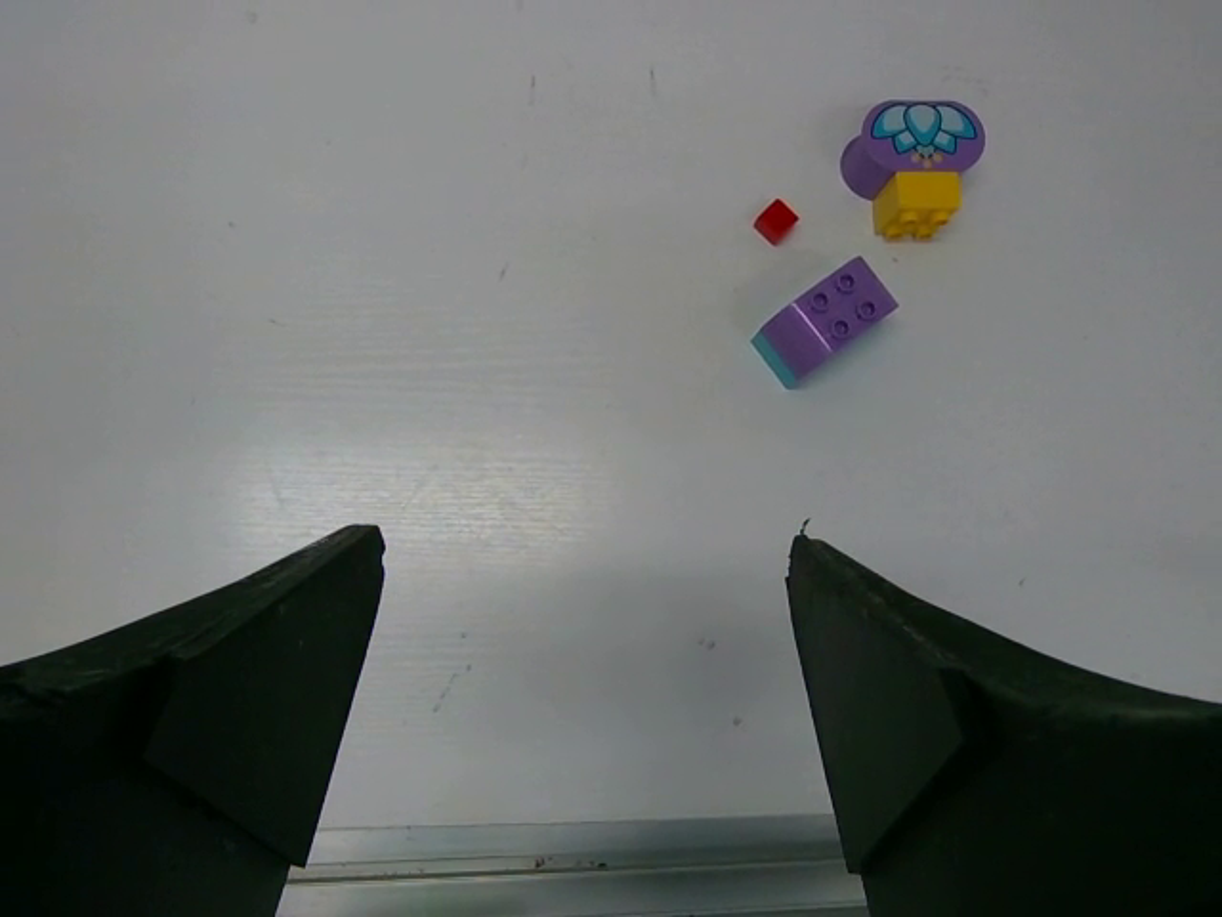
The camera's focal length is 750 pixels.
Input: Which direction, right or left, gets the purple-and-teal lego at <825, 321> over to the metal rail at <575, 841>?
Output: Left.
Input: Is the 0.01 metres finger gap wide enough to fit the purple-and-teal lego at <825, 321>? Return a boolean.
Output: False
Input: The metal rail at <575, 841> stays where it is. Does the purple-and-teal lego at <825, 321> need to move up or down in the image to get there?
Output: Down.
